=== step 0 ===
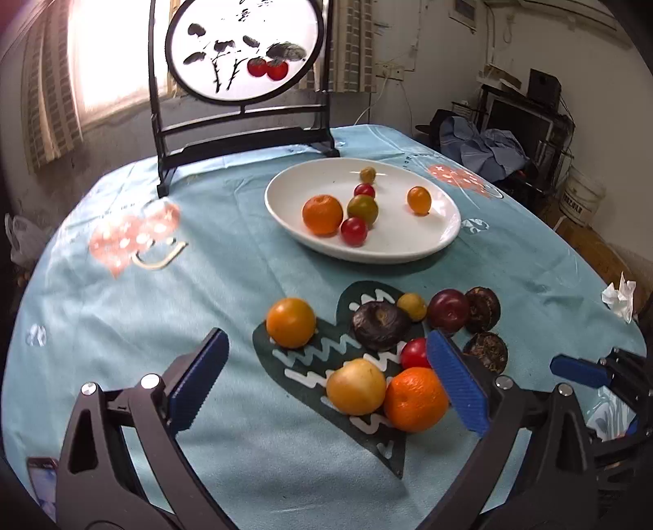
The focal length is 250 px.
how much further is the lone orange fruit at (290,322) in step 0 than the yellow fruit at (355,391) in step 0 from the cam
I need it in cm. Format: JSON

{"value_cm": 4.1}

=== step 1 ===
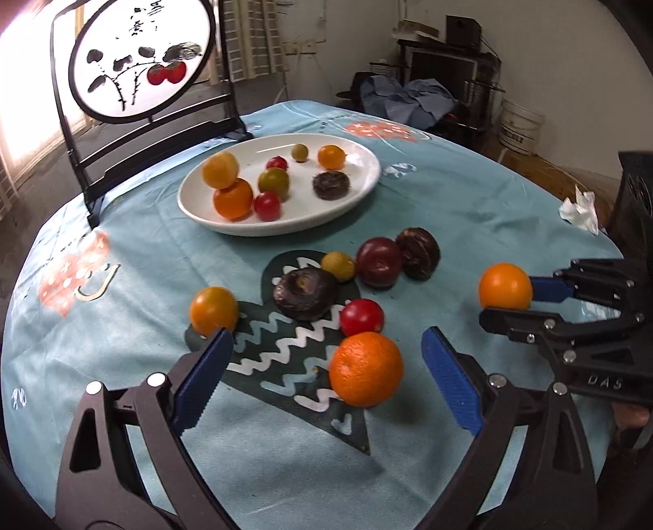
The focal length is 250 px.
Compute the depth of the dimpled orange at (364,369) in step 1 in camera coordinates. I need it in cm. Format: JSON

{"value_cm": 12.5}

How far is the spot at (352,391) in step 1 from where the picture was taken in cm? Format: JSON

{"value_cm": 12.2}

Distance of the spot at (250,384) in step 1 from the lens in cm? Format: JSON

{"value_cm": 14.9}

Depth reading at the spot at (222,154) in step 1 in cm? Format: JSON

{"value_cm": 21.9}

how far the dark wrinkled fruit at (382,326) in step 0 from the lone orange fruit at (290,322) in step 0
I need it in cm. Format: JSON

{"value_cm": 7.0}

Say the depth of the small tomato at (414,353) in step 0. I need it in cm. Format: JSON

{"value_cm": 16.3}

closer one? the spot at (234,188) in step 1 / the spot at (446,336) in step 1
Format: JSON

{"value": "spot at (446,336) in step 1"}

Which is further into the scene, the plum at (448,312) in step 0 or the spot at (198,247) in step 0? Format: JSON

{"value": "spot at (198,247) in step 0"}

